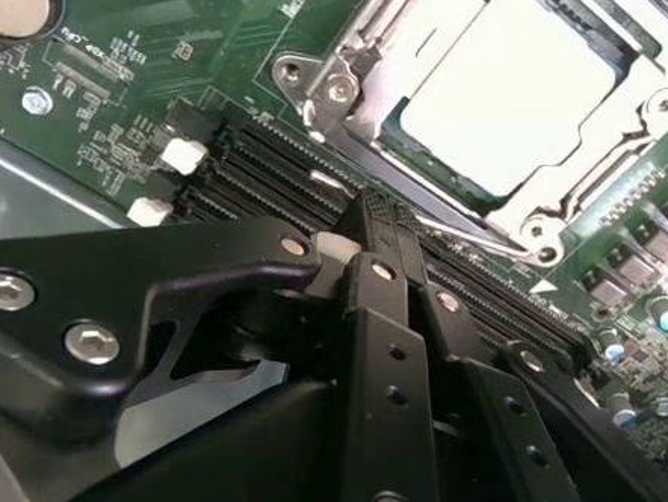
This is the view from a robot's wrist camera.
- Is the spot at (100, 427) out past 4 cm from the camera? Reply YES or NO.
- YES
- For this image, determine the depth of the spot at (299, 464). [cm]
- about 7.2 cm
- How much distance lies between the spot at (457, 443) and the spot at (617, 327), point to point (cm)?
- about 13.3 cm
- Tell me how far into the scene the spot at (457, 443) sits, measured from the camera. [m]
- about 0.089 m
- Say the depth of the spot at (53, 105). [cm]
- about 16.3 cm
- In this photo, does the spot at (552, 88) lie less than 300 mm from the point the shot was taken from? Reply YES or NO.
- YES
